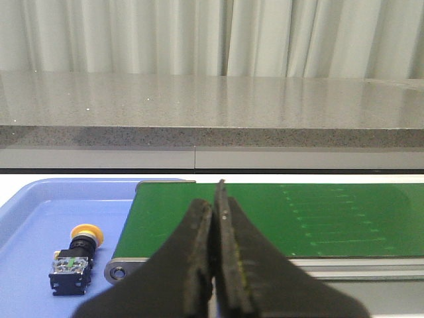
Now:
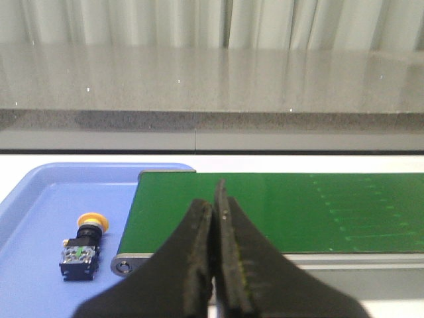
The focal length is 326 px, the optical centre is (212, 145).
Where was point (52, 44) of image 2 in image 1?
[54, 73]
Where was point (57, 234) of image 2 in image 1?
[48, 248]
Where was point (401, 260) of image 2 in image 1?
[413, 267]
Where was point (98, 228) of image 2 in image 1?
[92, 239]
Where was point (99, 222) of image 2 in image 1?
[93, 234]
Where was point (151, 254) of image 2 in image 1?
[147, 258]
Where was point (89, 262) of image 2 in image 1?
[81, 273]
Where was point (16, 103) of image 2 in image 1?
[15, 121]
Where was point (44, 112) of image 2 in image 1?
[42, 129]
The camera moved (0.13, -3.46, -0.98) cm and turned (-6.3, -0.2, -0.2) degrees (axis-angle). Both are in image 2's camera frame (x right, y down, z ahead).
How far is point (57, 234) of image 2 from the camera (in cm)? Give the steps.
In image 1: (48, 248)
Lens distortion: small
Without the rotation = (48, 248) rotated by (6.3, 0.2, 0.2) degrees = (54, 209)
Parallax in y = 209 - 234 = -25 px
Pixels from centre = 209 - 145 = 64 px
Depth = (focal length × move down - pixels from centre × move ahead) / parallax = (326 × (-3.46) - 64 × (-0.98)) / (-25) = (-1127.96 - (-62.72)) / (-25) = -1065.24 / (-25) = 42.6 cm
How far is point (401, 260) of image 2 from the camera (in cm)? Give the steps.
In image 1: (413, 267)
Lens distortion: small
Without the rotation = (413, 267) rotated by (6.3, 0.2, 0.2) degrees = (407, 228)
Parallax in y = 228 - 260 = -32 px
Pixels from centre = 228 - 145 = 83 px
Depth = (focal length × move down - pixels from centre × move ahead) / parallax = (326 × (-3.46) - 83 × (-0.98)) / (-32) = (-1127.96 - (-81.34)) / (-32) = -1046.62 / (-32) = 32.7 cm
